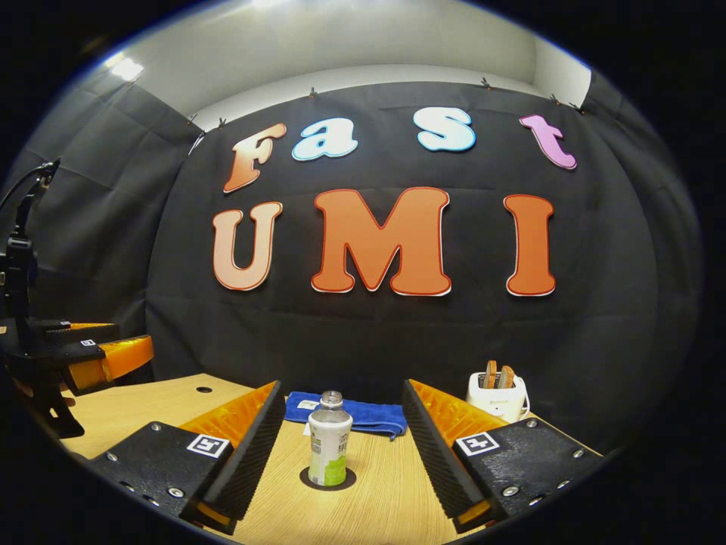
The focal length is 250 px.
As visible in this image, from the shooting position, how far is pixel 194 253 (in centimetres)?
70.4

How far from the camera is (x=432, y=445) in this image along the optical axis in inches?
2.98

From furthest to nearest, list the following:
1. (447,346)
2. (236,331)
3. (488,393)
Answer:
(236,331)
(447,346)
(488,393)

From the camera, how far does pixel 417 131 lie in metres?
0.63

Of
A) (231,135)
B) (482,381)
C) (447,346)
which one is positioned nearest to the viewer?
(482,381)

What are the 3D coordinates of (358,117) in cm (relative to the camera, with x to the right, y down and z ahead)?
(-0.1, -63.2, 71.4)

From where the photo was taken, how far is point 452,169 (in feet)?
1.83

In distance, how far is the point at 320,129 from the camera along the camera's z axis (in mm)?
741

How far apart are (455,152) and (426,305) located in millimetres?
476

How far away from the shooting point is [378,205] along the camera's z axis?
0.58m

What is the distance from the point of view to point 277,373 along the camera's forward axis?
1.906ft

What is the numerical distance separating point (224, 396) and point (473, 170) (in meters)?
0.96

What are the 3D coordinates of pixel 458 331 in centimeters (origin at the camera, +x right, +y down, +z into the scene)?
(21.2, 14.3, 49.2)

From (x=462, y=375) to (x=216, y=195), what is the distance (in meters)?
1.01

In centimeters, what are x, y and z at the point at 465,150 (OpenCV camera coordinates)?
(29.6, -38.7, 56.3)

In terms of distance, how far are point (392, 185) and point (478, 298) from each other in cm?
37.0

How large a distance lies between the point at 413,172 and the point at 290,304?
1.642 feet

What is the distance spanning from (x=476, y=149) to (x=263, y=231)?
2.195 feet

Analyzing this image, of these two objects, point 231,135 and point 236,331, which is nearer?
point 236,331

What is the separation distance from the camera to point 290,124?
796mm

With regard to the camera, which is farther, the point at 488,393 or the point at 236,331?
the point at 236,331

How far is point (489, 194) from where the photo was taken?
0.52 metres

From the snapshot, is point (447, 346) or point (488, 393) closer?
point (488, 393)
